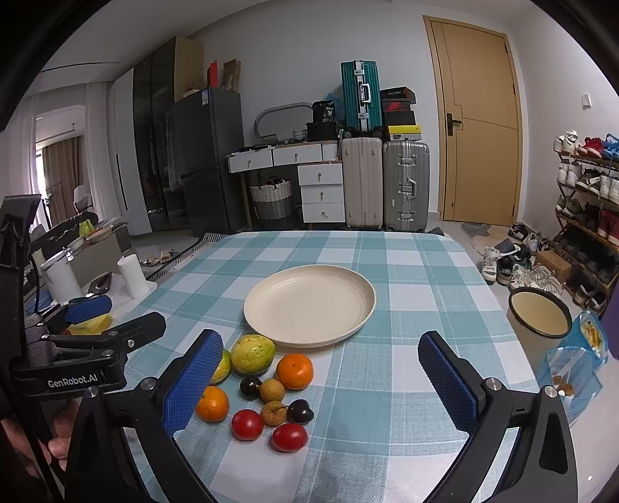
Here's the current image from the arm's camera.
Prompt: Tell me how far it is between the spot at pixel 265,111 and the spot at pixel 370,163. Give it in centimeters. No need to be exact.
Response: 119

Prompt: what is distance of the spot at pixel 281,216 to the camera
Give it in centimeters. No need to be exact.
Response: 193

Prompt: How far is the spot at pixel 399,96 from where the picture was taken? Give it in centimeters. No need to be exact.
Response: 142

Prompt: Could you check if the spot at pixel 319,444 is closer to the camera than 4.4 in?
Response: no

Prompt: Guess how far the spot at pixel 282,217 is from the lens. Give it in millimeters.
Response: 1940

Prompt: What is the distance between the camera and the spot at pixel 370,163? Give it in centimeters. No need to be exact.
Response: 157

